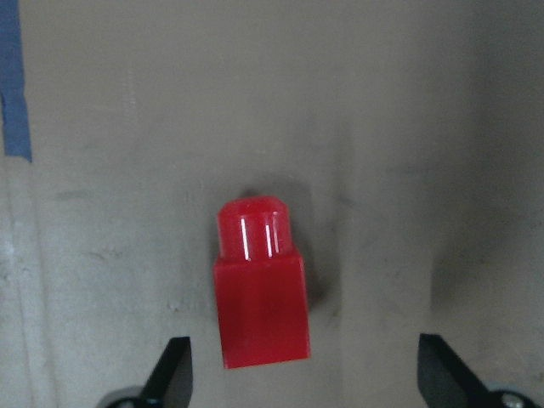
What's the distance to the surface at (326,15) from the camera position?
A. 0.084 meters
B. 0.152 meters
B.
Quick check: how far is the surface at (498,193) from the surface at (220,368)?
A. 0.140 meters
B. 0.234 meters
A.
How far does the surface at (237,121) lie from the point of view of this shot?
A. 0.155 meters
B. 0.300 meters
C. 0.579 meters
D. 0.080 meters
A.
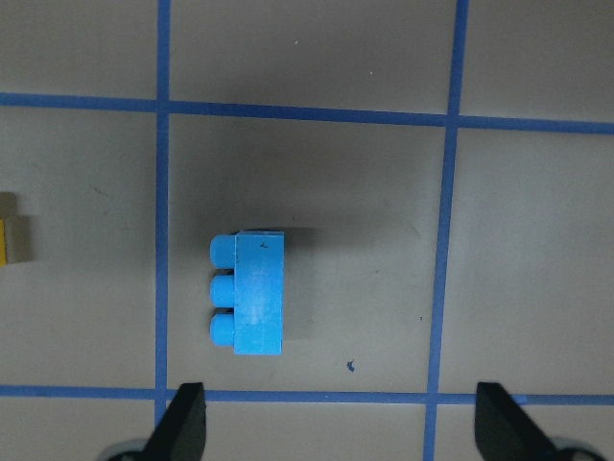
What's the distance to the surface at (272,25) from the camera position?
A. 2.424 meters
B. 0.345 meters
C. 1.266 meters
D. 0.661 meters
B.
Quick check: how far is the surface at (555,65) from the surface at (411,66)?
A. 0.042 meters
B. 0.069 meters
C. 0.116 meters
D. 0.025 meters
C.
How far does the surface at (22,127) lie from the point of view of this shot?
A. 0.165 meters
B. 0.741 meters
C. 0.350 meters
C.
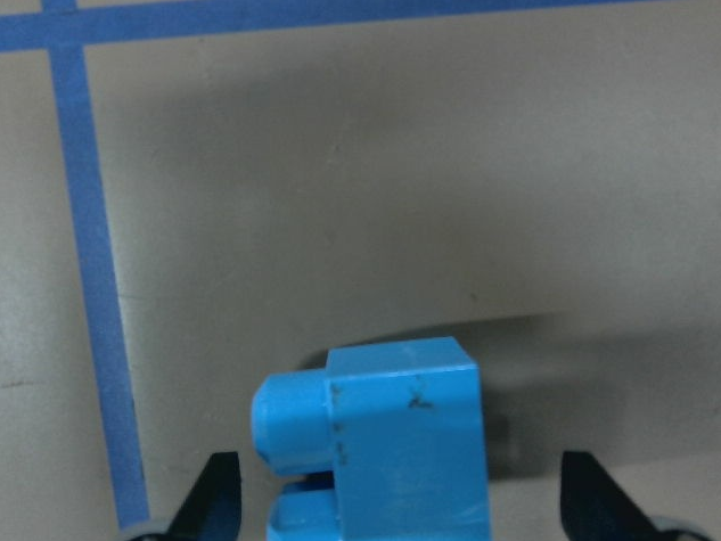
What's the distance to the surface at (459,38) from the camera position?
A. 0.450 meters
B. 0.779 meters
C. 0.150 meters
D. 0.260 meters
C.
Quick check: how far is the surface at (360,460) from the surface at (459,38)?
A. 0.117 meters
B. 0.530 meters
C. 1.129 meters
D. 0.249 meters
A.
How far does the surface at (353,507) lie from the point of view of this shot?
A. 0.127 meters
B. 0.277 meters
A.
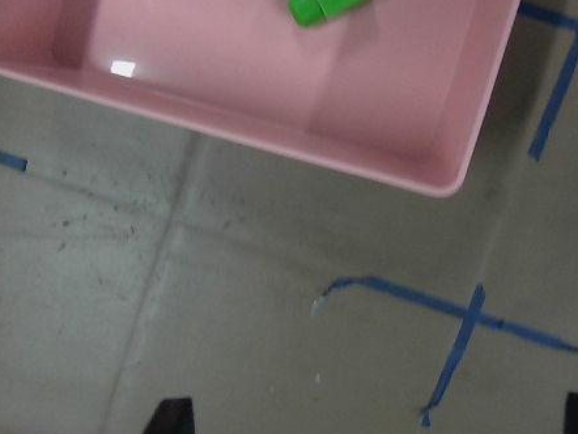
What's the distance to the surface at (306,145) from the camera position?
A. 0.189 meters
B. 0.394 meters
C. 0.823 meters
B.
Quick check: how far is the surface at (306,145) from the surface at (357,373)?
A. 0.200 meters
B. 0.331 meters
A.
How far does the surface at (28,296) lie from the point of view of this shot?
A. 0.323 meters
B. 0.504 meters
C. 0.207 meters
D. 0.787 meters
B.
